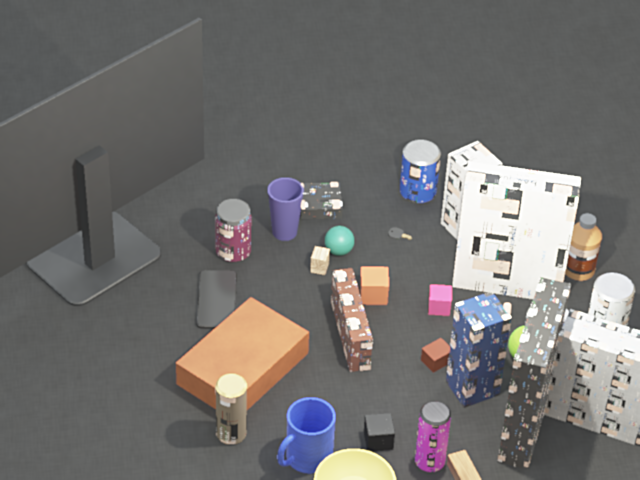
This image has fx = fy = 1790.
Prompt: Judge whether the box located at column 514, row 229 lies more than 7 m away from the camera.
Response: No.

Prompt: From this vantage point, how far off is the can located at column 231, row 408 (m)?
Response: That's 3.06 m.

Prompt: What's the distance to the block located at column 379, row 432 from the camera position (m)?
Response: Around 3.11 m.

Prompt: Depth estimate for the spot at pixel column 151, row 287, please. In m, please.
Response: Estimated at 3.40 m.

Prompt: Given the spot at pixel column 630, row 423 and the spot at pixel column 70, row 58, return the one closer to the camera.
Response: Pretty sure it's the spot at pixel column 630, row 423.

Prompt: Could you estimate how far the spot at pixel column 432, row 326 is from the camera (m)?
Response: 3.35 m.

Prompt: Distance of the spot at pixel column 249, row 323 from the lens (m)?
Response: Estimated at 3.26 m.

